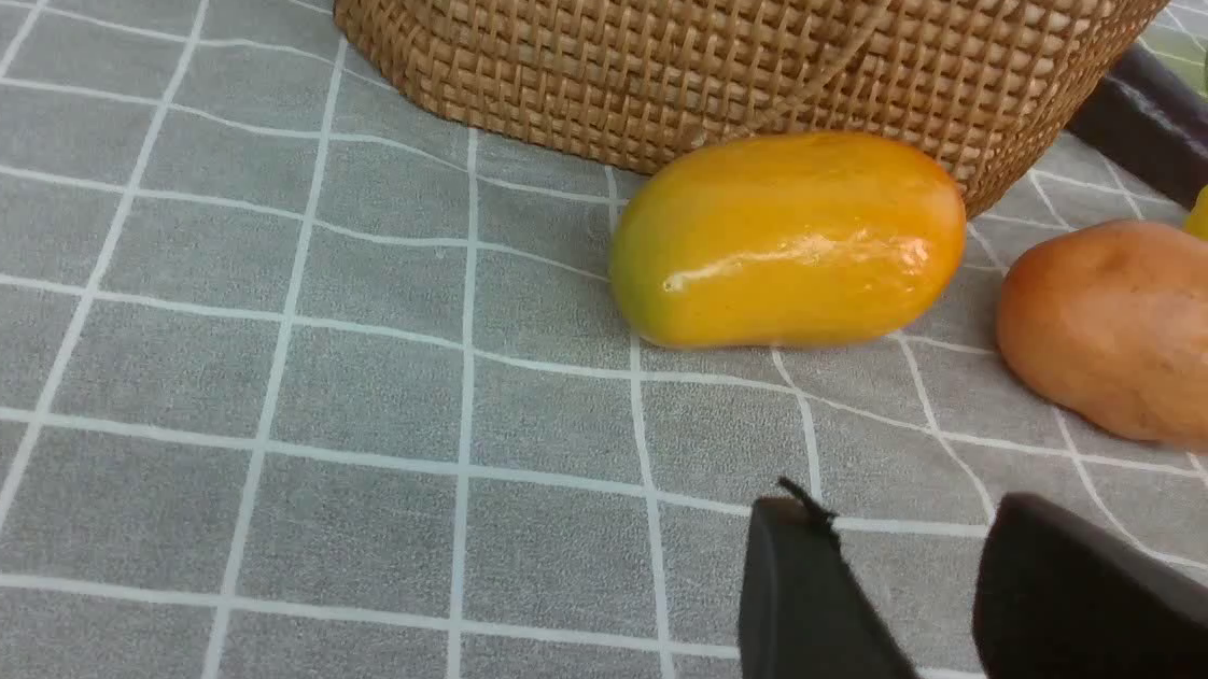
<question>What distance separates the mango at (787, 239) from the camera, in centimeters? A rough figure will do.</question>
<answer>25</answer>
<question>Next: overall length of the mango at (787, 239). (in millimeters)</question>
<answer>101</answer>
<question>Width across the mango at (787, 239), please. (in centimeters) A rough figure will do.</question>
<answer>6</answer>
